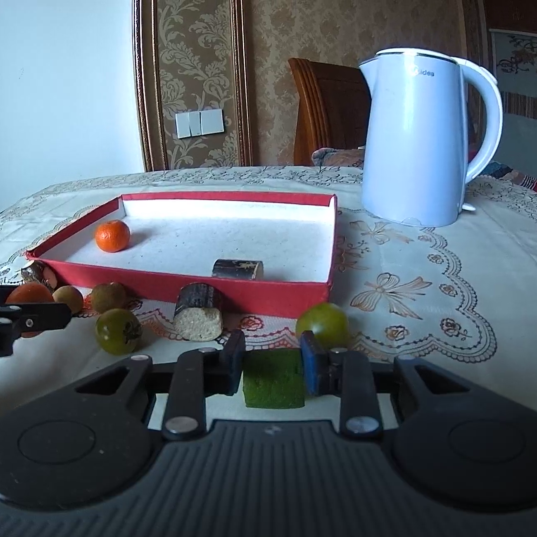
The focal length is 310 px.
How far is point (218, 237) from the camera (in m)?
0.346
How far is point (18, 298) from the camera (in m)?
0.155
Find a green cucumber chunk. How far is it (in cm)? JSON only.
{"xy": [274, 378], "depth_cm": 12.4}
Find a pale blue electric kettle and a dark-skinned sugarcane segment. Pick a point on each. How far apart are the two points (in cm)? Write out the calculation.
Pale blue electric kettle: pixel (426, 145), depth: about 32.8 cm
Dark-skinned sugarcane segment: pixel (238, 269), depth: about 22.5 cm
Difference across the image: about 26.2 cm
Depth difference = 32.8 - 22.5 = 10.3 cm
Total distance = sqrt(difference across the image^2 + depth difference^2) = sqrt(26.2^2 + 10.3^2) = 28.2 cm
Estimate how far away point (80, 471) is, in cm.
3.6
